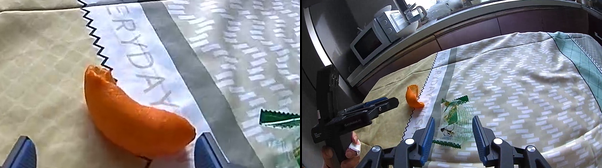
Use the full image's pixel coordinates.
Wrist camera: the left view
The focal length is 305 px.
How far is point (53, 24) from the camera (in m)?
0.22
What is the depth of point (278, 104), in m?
0.21
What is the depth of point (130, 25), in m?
0.24
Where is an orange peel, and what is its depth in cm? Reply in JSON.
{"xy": [135, 121], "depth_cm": 15.3}
